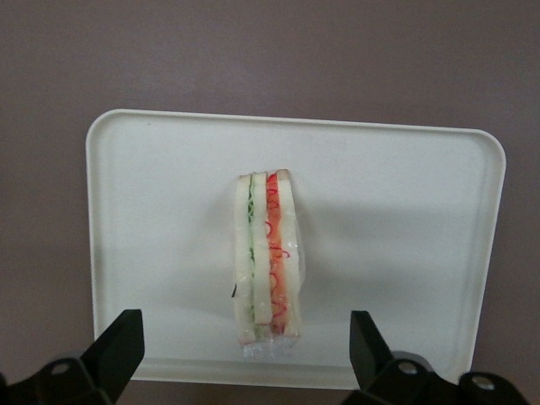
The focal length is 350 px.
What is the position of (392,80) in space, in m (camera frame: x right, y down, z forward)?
(0.110, -0.110, 0.313)

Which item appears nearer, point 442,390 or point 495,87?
point 442,390

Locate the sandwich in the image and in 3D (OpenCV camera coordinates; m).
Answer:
[269, 257], at (-0.001, 0.043, 0.274)

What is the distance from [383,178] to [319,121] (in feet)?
0.265

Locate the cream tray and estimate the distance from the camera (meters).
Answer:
[156,215], 0.335 meters

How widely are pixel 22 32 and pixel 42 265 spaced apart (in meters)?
0.214

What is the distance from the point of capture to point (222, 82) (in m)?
0.315

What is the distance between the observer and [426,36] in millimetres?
306

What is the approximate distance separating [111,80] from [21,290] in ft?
0.742

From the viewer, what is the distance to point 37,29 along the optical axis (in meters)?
0.309

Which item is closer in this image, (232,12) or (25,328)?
(232,12)

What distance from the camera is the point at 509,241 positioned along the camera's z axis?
0.337 metres

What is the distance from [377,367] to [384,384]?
0.016 meters

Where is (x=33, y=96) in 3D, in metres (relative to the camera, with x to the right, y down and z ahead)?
(-0.214, -0.096, 0.319)

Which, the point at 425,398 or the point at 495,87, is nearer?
the point at 425,398

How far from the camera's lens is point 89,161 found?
0.317 meters

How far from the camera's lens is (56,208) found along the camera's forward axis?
1.103 feet

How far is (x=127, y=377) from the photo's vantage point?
13.2 centimetres

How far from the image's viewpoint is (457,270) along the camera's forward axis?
34.2 cm
